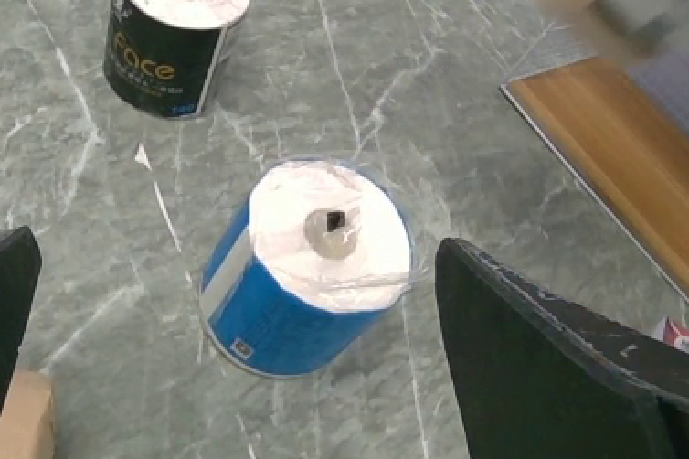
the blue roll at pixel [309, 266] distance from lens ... 41.2 cm
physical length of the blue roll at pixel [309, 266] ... 14.5 cm
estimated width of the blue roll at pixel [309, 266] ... 10.1 cm
